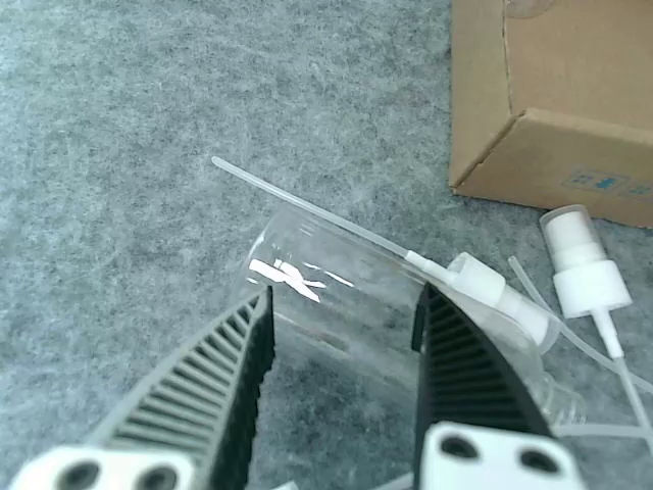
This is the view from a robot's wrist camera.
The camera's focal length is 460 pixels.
the point at (x=397, y=363) camera distance	7 inches.
camera depth of the point at (x=583, y=321)	8 inches.
camera proximity the point at (x=503, y=463) vs the point at (x=307, y=80)	The point at (x=503, y=463).
